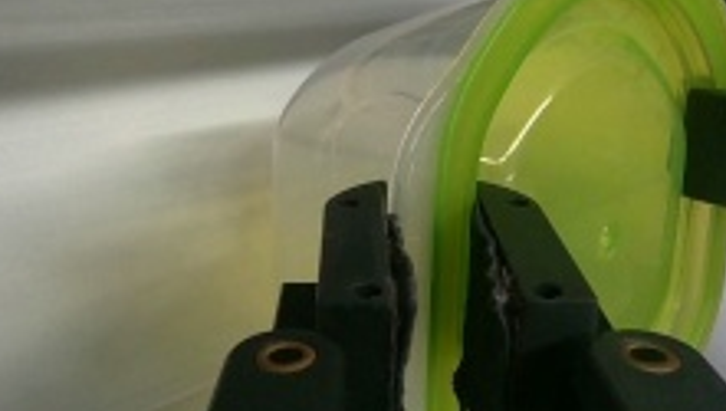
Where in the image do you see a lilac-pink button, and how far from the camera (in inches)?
I can't tell, because I don't see any lilac-pink button.
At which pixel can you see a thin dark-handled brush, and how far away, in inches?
I can't spot any thin dark-handled brush.
